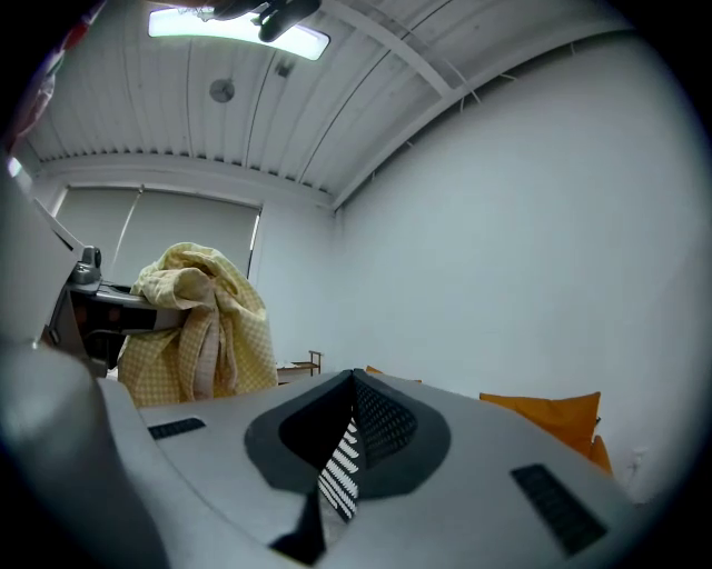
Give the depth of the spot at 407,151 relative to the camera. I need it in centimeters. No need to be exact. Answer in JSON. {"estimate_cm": 133}
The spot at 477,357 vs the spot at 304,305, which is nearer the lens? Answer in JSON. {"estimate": "spot at 477,357"}
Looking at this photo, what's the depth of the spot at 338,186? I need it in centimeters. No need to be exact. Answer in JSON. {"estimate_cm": 199}
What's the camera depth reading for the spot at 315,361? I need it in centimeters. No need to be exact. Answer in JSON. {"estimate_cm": 167}
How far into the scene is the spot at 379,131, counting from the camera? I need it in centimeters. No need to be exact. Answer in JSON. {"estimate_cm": 126}
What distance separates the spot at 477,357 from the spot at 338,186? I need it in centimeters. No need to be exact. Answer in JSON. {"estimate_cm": 227}
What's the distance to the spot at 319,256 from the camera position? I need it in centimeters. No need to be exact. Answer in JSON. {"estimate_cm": 201}
